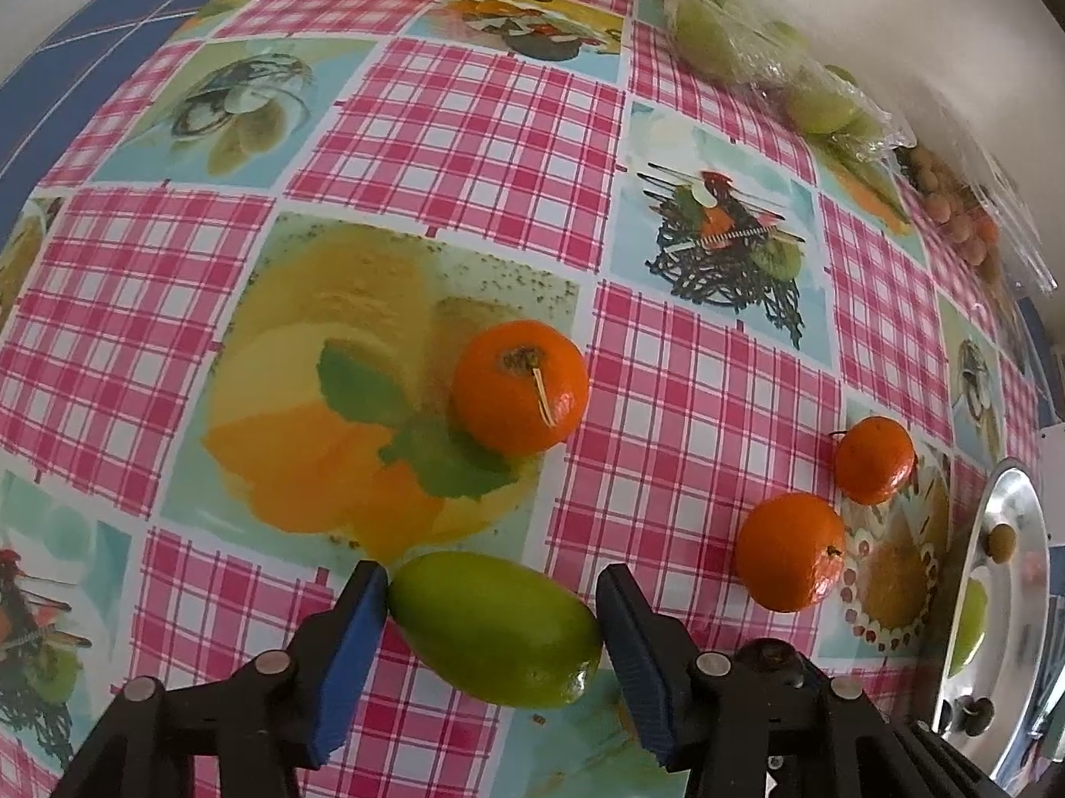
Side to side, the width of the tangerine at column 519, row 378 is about 0.035m.
